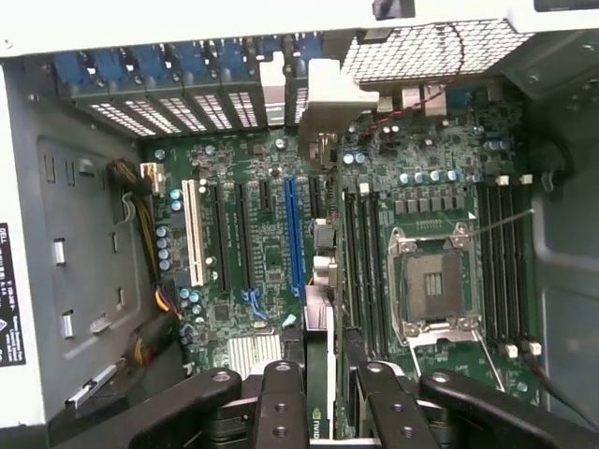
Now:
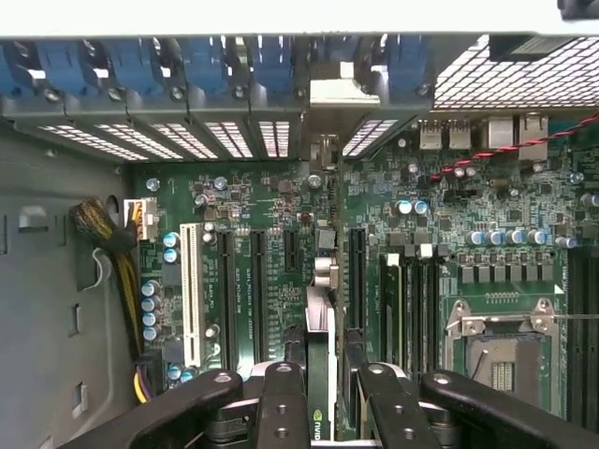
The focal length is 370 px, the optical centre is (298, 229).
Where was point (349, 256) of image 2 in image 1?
[309, 199]
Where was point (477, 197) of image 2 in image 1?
[403, 148]
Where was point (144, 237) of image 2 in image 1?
[156, 190]
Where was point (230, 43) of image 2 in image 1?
[206, 44]
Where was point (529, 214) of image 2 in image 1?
[444, 159]
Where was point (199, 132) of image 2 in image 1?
[192, 105]
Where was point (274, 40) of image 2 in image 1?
[231, 41]
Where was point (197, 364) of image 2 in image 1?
[201, 284]
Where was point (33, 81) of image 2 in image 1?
[89, 75]
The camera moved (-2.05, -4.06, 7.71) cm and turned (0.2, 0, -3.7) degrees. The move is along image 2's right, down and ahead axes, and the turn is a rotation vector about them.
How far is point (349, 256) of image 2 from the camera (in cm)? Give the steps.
Same point in image 1: (309, 199)
Lens distortion: small
Corrected for the turn = (309, 199) rotated by (-0.2, 0, 3.7) degrees = (311, 201)
Parallax in y = 201 - 256 = -55 px
Pixels from centre = 201 - 229 = -28 px
Depth = (focal length × move down - pixels from centre × move ahead) / parallax = (370 × (-4.06) - (-28) × 7.71) / (-55) = (-1502.2 - (-215.88)) / (-55) = -1286.32 / (-55) = 23.4 cm
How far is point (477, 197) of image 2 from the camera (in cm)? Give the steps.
Same point in image 1: (403, 148)
Lens distortion: small
Corrected for the turn = (403, 148) rotated by (-0.2, 0, 3.7) degrees = (408, 156)
Parallax in x = 408 - 477 = -69 px
Pixels from centre = 408 - 298 = 110 px
Depth = (focal length × move right - pixels from centre × move ahead) / parallax = (370 × (-2.05) - 110 × 7.71) / (-69) = (-758.5 - 848.1) / (-69) = -1606.6 / (-69) = 23.3 cm
